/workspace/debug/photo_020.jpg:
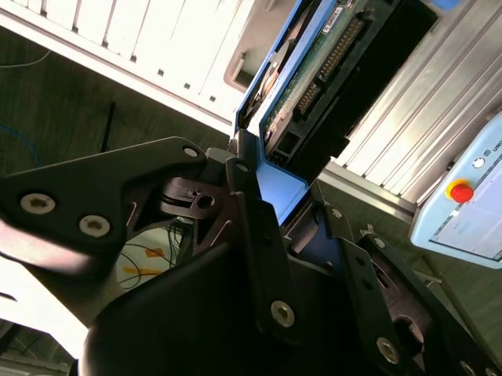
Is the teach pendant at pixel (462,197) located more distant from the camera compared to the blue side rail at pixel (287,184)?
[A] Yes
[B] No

[A] Yes

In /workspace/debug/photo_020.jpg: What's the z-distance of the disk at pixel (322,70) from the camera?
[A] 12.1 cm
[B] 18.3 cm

[A] 12.1 cm

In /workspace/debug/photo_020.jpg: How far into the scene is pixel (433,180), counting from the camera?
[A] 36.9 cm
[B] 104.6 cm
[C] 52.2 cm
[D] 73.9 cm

[C] 52.2 cm

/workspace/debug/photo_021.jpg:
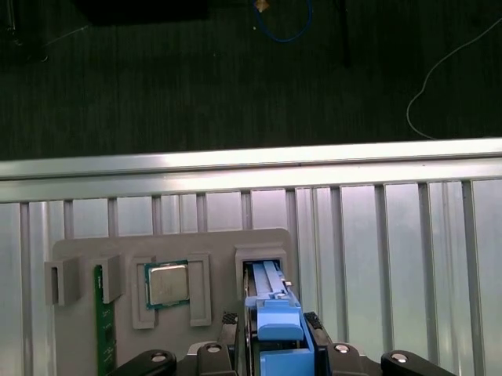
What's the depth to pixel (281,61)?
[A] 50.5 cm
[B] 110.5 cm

[B] 110.5 cm

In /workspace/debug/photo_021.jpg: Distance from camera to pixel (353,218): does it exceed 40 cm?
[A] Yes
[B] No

[B] No

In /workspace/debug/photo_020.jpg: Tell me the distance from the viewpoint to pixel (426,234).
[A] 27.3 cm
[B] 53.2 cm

[B] 53.2 cm

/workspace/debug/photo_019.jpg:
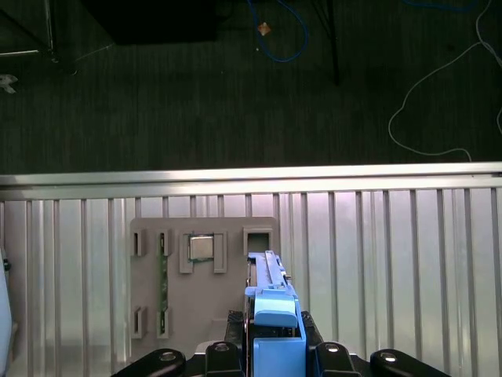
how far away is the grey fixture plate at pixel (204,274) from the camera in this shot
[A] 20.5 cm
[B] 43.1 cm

[B] 43.1 cm

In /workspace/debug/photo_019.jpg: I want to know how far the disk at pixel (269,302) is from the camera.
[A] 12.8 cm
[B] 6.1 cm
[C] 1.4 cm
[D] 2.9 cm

[A] 12.8 cm

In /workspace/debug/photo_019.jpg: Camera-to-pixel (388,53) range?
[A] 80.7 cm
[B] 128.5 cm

[B] 128.5 cm

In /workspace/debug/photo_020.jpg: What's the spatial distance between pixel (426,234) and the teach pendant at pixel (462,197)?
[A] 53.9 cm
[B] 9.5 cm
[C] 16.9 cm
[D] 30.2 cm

[B] 9.5 cm

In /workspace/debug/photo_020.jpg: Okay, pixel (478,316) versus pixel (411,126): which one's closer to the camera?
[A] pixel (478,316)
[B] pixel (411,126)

[B] pixel (411,126)

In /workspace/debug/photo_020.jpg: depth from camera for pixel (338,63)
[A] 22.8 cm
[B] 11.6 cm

[B] 11.6 cm

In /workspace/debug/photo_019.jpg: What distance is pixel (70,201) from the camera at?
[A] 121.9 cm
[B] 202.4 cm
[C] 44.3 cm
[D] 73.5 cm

[C] 44.3 cm

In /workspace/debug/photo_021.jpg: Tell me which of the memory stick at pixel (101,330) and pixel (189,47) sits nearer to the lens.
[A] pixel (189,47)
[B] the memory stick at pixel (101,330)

[B] the memory stick at pixel (101,330)

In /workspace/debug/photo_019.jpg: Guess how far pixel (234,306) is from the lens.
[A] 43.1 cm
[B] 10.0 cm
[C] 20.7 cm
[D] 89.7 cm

[A] 43.1 cm

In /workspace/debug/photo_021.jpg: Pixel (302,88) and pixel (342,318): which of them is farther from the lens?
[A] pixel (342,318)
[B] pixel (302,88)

[B] pixel (302,88)

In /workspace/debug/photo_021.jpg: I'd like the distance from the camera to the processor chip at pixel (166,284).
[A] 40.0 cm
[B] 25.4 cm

[B] 25.4 cm

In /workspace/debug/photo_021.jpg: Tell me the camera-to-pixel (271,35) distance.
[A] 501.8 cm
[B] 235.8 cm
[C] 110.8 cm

[C] 110.8 cm

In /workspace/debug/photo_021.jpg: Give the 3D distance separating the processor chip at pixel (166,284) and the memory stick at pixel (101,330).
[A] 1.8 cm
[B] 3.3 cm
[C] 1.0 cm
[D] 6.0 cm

[D] 6.0 cm

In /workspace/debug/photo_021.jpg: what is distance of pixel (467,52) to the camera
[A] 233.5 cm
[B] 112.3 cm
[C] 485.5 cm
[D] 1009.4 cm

[B] 112.3 cm

